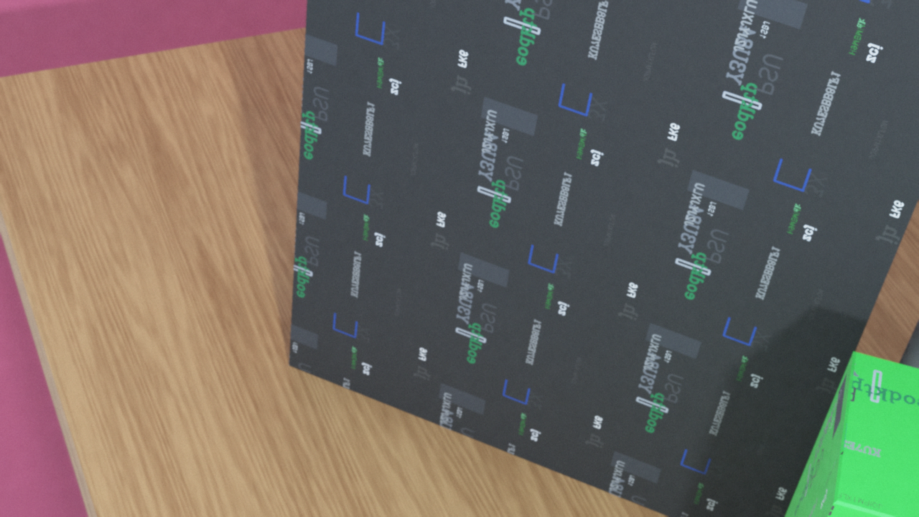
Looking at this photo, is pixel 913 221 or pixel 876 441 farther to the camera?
pixel 913 221

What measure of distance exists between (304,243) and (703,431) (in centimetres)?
17.3

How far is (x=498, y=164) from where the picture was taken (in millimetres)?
583

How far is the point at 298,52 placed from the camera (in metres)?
0.860

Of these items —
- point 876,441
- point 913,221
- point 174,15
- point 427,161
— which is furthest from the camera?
point 174,15

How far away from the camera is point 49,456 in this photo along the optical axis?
1.334 metres

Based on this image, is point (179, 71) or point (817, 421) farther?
point (179, 71)

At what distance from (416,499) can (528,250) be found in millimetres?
125

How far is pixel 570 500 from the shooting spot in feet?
2.205

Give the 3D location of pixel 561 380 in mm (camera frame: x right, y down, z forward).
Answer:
(40, 48, 643)

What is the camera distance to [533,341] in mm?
635

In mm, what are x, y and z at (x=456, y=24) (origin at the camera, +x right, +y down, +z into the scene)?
(-1, -79, 550)

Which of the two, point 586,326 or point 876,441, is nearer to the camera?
point 876,441

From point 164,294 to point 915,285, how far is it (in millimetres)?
354

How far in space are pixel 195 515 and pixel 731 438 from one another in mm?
212

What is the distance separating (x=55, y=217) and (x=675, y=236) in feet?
1.050

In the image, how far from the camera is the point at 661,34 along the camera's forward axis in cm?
52.0

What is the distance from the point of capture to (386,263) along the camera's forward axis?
2.099 feet

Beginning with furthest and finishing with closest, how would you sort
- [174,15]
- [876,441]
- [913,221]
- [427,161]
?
[174,15], [913,221], [427,161], [876,441]

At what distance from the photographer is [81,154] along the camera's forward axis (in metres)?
0.787

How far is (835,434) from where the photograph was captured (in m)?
0.510

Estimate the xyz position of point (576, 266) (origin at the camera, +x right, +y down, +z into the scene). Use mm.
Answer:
(43, 3, 600)

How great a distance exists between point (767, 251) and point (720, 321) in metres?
0.040
